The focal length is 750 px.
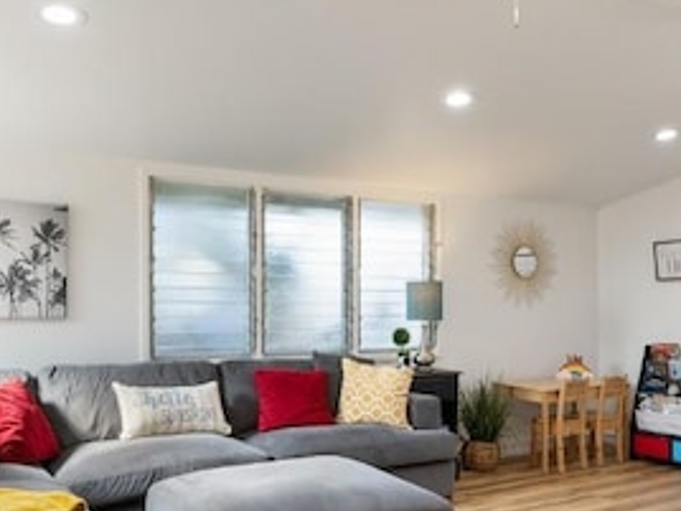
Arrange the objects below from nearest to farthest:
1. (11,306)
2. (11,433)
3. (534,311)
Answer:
(11,433)
(11,306)
(534,311)

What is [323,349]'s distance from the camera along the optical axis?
530 cm

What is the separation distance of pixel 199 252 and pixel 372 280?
1.30 m

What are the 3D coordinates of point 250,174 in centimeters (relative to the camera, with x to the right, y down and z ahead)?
(-58, -53, 511)

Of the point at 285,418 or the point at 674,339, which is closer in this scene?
the point at 285,418

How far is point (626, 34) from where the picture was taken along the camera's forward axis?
3689 millimetres

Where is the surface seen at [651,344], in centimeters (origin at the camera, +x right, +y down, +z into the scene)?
(255, 73, 581)

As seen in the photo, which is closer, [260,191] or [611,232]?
[260,191]

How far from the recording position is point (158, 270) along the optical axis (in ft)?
15.8

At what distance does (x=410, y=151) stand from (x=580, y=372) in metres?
2.22

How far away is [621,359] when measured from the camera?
6170mm

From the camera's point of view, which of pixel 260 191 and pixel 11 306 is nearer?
pixel 11 306

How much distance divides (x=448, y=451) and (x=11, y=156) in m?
3.03

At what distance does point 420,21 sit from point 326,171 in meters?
1.83

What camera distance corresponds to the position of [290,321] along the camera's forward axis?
17.0ft

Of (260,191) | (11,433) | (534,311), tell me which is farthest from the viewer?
(534,311)

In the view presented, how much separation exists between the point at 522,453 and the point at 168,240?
3179 mm

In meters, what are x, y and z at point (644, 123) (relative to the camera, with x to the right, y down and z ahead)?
(2.01, -0.86, 4.79)

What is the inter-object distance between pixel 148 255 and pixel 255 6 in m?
1.99

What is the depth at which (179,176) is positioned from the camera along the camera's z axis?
4.89m

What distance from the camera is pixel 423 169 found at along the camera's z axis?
5259 millimetres

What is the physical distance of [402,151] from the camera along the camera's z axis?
492cm

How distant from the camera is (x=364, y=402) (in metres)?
4.60
